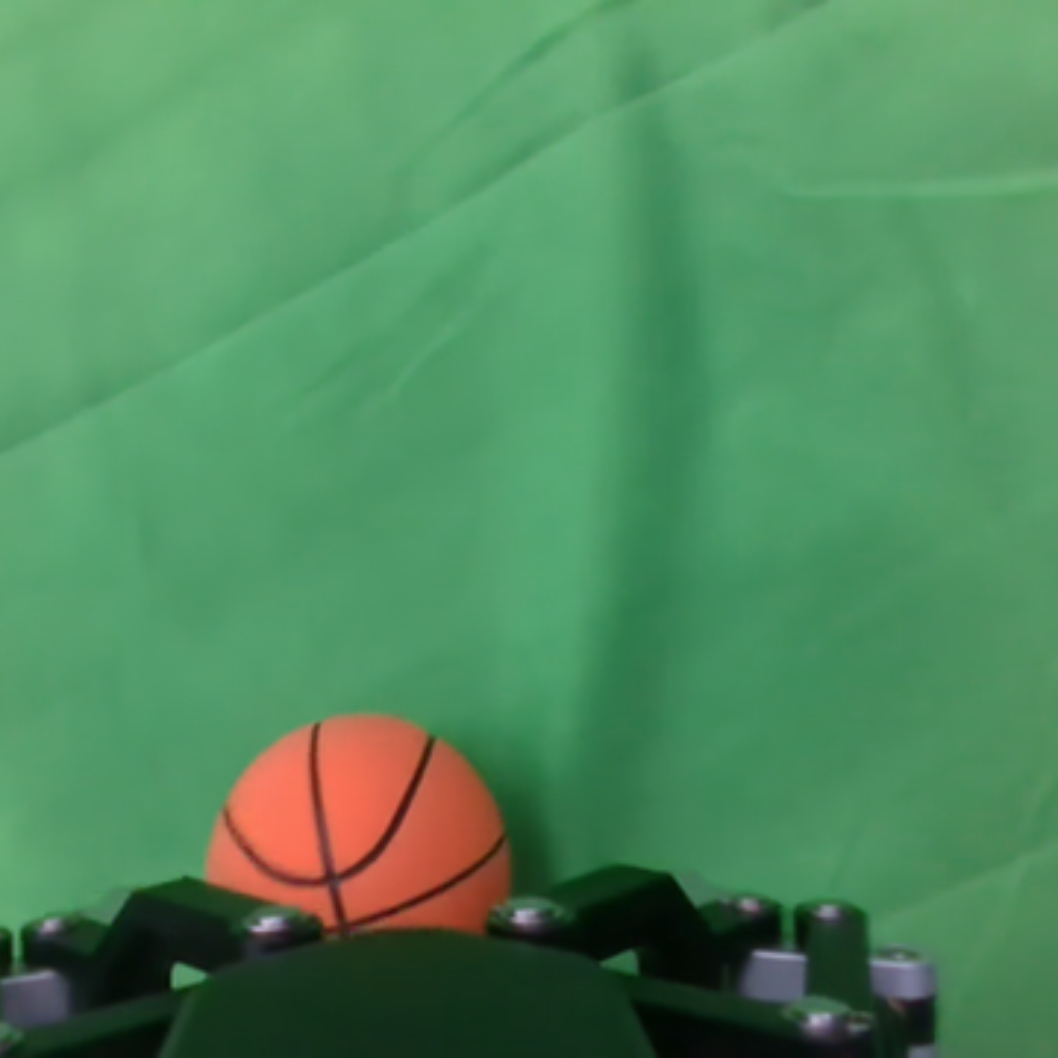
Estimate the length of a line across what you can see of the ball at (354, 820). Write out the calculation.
Physical span ≈ 5.5 cm
Endpoints: (243, 775), (509, 884)
Apparent span = √((509 - 243)² + (884 - 775)²) = 287 px
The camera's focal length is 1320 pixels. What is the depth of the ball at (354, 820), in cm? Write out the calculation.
Distance from the camera = focal length · physical span / apparent span = 1320 · 5.5 / 287 = 25.3 cm
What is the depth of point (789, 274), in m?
0.277
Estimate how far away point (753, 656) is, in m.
0.280
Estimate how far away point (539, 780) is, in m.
0.285
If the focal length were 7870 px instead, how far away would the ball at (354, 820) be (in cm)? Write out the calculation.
Distance from the camera = focal length · physical span / apparent span = 7870 · 5.5 / 287 = 150.8 cm
